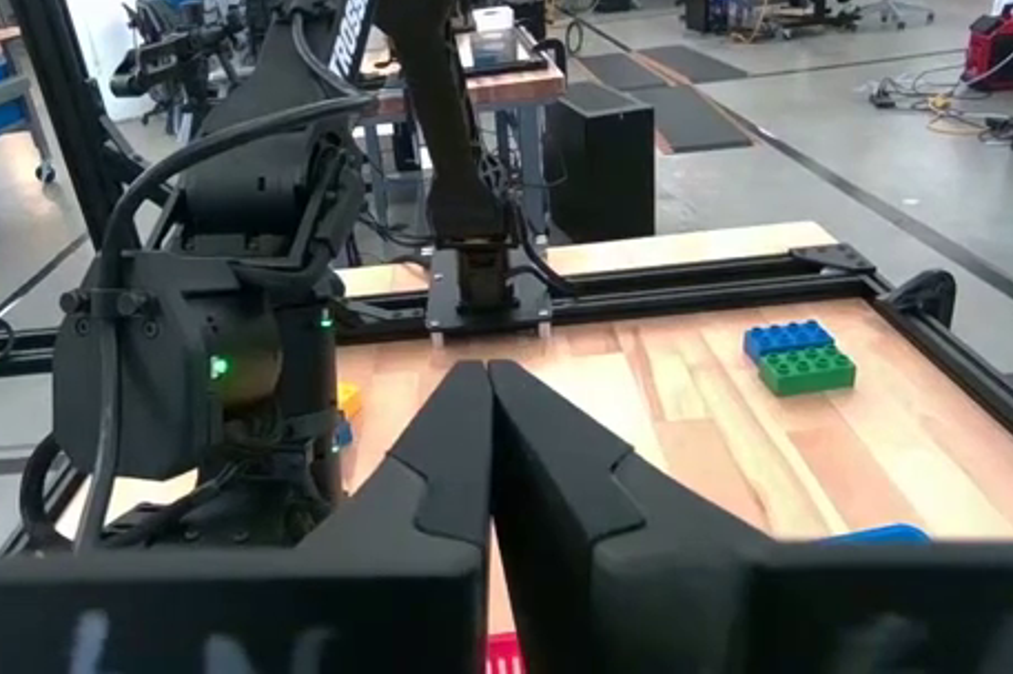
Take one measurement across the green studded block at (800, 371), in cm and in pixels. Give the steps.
Real size ≈ 7.0 cm
Edges: (763, 377), (853, 364)
Size in the image = √((853 - 763)² + (377 - 364)²) = 91 px
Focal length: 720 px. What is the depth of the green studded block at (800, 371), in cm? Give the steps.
Depth = focal length · real size / size in the image = 720 · 7.0 / 91 = 55.4 cm
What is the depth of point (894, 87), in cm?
403.1
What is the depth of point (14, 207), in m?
4.148
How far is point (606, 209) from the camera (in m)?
2.548
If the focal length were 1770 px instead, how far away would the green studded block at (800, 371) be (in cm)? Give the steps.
Depth = focal length · real size / size in the image = 1770 · 7.0 / 91 = 136.2 cm
